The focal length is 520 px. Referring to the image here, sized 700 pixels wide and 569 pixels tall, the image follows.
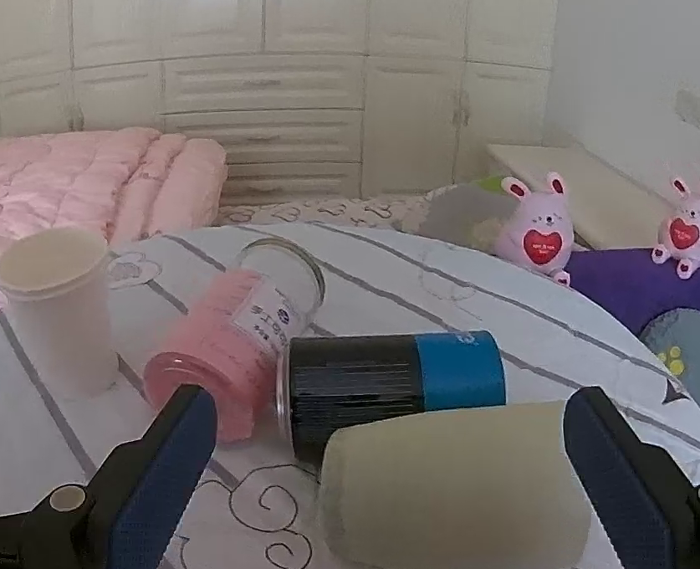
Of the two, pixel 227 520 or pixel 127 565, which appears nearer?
pixel 127 565

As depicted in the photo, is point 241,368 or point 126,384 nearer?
point 241,368

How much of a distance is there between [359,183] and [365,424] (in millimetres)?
1935

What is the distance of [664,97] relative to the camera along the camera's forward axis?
1.258m

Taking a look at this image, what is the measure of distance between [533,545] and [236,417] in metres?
0.157

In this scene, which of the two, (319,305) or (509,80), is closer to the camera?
(319,305)

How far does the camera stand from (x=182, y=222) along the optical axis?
1.100 metres

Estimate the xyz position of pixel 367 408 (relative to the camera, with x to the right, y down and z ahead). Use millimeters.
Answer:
(8, 59, 240)

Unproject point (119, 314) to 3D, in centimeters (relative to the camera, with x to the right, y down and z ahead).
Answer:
(-17.9, 2.4, 37.2)

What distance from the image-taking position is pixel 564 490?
0.171m

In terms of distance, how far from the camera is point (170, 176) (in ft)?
4.182

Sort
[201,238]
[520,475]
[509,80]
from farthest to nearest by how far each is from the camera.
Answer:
1. [509,80]
2. [201,238]
3. [520,475]

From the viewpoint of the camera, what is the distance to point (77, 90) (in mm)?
1765

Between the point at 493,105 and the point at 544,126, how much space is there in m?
0.255

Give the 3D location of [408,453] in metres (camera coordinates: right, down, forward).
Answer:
(0.022, 0.067, 0.195)

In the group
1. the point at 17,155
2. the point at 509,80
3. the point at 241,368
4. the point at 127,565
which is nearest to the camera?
the point at 127,565

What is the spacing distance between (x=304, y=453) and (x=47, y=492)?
0.477 feet

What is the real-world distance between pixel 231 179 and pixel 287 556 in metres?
1.938

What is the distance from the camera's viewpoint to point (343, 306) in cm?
39.4

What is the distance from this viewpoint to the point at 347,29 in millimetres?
1790

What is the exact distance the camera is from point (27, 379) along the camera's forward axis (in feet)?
0.988

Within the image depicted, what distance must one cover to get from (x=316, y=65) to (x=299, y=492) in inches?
73.03

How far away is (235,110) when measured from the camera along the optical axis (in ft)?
6.221
